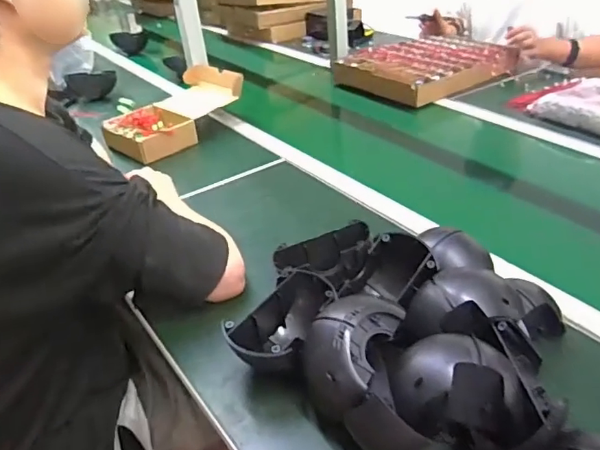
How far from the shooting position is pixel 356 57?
138.7 centimetres

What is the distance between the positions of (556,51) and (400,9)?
0.671m

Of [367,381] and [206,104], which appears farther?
[206,104]

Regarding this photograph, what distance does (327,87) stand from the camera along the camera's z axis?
1612 millimetres

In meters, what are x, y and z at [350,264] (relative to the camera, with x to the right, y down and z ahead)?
(0.064, 0.049, 0.634)

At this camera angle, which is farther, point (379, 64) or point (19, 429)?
point (379, 64)

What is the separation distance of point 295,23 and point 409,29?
0.423 m

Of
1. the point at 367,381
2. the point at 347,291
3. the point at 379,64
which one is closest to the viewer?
the point at 367,381

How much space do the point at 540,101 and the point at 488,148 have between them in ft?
1.852

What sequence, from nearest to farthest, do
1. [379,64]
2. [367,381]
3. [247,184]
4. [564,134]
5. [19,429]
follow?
1. [367,381]
2. [19,429]
3. [247,184]
4. [564,134]
5. [379,64]

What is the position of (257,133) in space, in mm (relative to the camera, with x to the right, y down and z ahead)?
(-96, -209, 1172)

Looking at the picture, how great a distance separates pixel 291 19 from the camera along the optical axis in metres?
1.797

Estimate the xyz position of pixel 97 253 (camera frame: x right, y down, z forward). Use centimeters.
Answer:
(-22.9, 3.2, 59.7)

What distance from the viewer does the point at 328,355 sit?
0.485 m

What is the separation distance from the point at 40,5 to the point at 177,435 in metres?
0.620

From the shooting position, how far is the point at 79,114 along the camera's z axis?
1.324 m

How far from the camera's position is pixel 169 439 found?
0.793 metres

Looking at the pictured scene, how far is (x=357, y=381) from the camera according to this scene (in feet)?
1.548

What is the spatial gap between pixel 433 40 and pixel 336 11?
1.085ft

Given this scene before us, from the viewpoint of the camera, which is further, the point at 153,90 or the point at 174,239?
the point at 153,90

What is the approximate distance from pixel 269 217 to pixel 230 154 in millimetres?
266

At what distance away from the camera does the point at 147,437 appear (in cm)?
77.0

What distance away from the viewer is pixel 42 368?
68.8 centimetres
